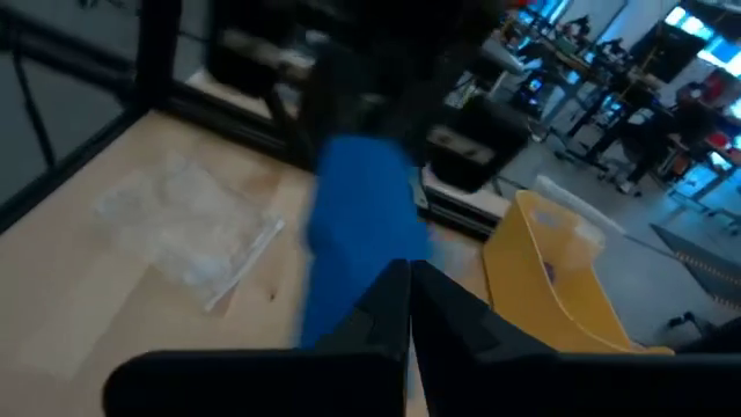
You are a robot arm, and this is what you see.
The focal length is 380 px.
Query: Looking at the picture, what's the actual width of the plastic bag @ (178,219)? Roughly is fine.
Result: About 18 cm.
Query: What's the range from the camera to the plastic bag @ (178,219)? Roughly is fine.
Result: About 42 cm.
